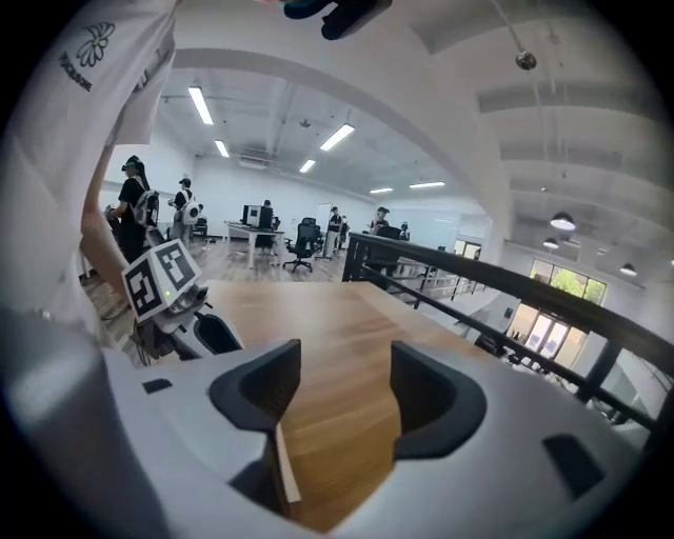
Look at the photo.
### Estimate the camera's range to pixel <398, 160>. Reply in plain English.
The depth is 13.8 ft.

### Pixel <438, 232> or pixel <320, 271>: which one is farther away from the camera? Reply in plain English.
Pixel <438, 232> sits farther back.

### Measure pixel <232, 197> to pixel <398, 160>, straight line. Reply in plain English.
It comes to 19.0 ft.

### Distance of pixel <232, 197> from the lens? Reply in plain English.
Approximately 15.9 ft.

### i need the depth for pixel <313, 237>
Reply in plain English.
It's about 10.4 ft away.

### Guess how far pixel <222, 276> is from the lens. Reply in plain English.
The depth is 7.4 ft.

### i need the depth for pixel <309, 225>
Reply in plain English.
It's roughly 9.9 ft from the lens.

